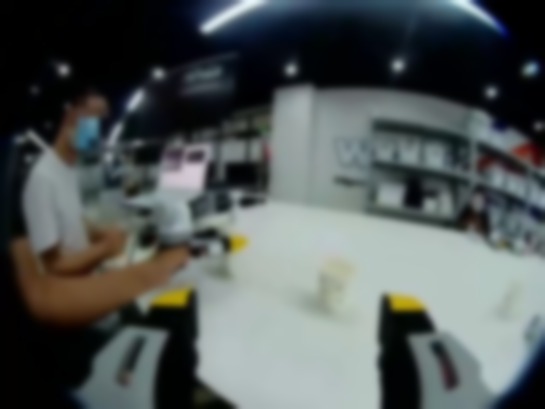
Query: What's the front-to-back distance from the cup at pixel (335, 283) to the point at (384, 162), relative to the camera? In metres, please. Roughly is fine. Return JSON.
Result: {"answer_m": 1.7}
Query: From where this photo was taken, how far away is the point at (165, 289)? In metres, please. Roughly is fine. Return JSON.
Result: {"answer_m": 0.3}
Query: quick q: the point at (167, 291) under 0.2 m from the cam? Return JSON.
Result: {"answer": false}
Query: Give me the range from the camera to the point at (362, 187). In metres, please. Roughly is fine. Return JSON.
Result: {"answer_m": 2.8}
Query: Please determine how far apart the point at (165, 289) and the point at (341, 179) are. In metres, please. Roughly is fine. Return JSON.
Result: {"answer_m": 3.1}
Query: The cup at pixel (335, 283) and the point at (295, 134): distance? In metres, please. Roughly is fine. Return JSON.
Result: {"answer_m": 3.0}
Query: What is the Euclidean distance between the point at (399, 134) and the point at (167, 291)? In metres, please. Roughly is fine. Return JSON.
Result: {"answer_m": 3.2}
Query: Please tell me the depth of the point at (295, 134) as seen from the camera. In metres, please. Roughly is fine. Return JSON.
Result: {"answer_m": 2.9}
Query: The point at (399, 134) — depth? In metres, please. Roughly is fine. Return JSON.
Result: {"answer_m": 2.3}
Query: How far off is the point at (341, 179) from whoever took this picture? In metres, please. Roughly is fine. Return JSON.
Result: {"answer_m": 3.0}
